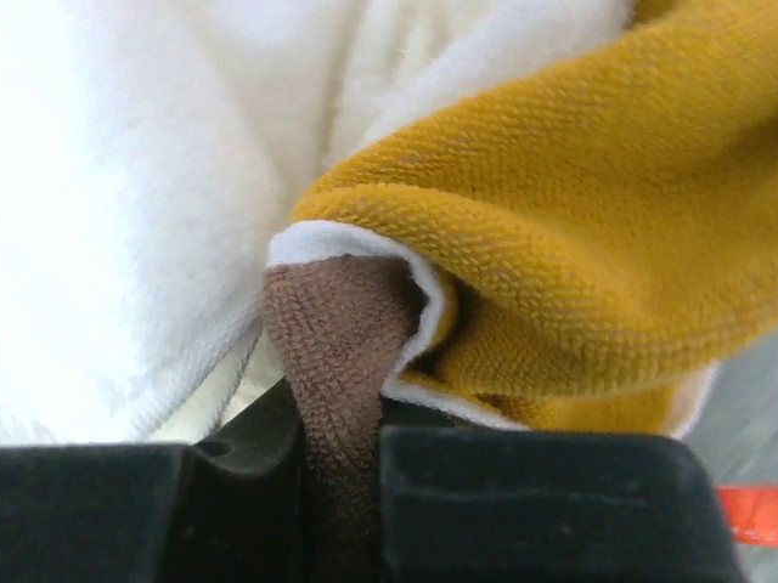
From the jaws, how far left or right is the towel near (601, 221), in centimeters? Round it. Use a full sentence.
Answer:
Measured left/right from the fingertips, the towel near (601, 221) sits 5 cm right.
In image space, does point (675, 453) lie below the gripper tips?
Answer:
Yes.
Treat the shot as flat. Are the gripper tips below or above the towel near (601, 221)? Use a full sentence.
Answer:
In the shot, the gripper tips are below the towel near (601, 221).
